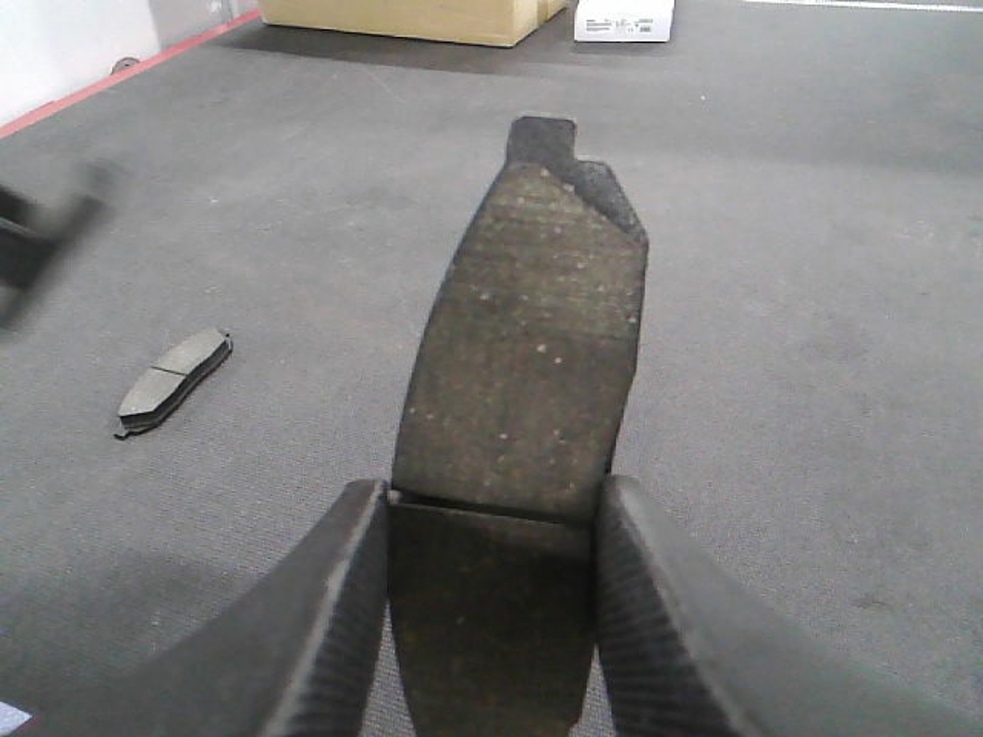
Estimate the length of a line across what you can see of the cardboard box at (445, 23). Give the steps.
Physical size ≈ 46.7 cm
Endpoints: (266, 23), (544, 23)
Size in the image = 544 − 266 = 278 px
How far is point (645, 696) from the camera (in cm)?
9.1
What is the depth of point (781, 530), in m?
0.425
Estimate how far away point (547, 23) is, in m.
1.231
